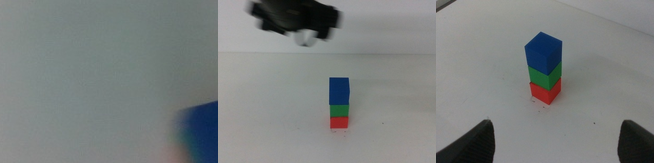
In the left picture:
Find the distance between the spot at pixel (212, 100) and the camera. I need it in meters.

I'd estimate 0.423 m.

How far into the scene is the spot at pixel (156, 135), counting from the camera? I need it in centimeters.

Around 41.6 cm.

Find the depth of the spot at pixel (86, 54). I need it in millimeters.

439 mm from the camera.

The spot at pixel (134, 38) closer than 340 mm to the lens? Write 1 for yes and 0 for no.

0

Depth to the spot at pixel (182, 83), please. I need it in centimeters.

Around 42.8 cm.

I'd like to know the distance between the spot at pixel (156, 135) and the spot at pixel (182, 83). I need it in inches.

My estimate is 2.1 in.

